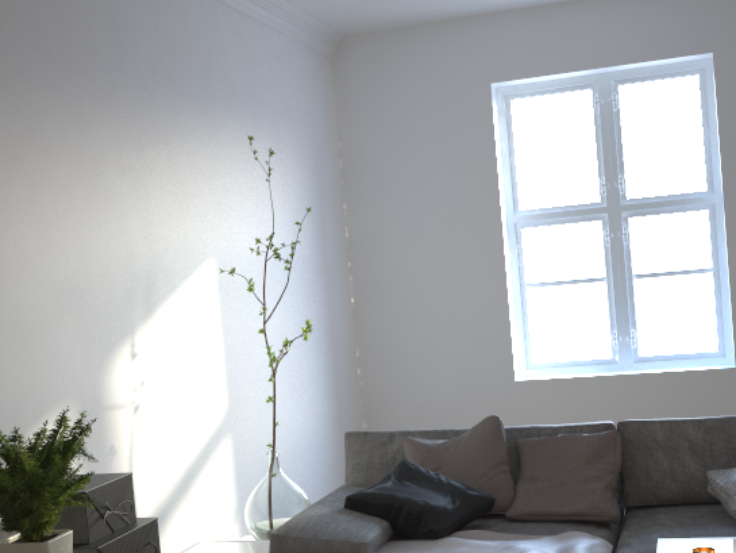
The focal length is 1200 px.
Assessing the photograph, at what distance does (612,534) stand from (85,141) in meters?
2.31

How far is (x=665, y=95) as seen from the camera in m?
6.97

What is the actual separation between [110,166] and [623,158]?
365 centimetres

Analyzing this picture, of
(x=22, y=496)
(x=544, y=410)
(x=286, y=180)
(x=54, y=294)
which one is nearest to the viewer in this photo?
(x=22, y=496)

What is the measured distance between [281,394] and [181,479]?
128cm

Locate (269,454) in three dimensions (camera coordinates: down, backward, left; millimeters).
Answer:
(715, -4762, 395)

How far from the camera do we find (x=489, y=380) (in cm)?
701

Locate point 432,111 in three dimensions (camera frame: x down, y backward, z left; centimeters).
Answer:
(-95, -706, -37)

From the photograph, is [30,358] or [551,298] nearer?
[30,358]

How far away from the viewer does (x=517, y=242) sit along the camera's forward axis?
23.5 ft

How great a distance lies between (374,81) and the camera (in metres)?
7.14

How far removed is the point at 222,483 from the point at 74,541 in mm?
1542

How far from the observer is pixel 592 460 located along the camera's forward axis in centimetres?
447

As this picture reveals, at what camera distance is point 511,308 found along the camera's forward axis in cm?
704

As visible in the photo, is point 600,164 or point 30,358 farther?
point 600,164

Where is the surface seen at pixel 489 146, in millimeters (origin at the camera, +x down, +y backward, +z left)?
(-740, -6982, -693)

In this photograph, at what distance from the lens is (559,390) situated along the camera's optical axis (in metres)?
6.91

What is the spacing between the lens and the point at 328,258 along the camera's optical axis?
6816 millimetres

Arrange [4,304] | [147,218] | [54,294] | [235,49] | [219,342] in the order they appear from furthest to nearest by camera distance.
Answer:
[235,49] > [219,342] > [147,218] > [54,294] > [4,304]

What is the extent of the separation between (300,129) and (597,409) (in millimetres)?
2302

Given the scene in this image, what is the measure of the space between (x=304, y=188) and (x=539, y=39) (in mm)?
1613

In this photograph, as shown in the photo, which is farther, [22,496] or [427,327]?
[427,327]

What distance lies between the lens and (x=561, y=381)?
6.91 m
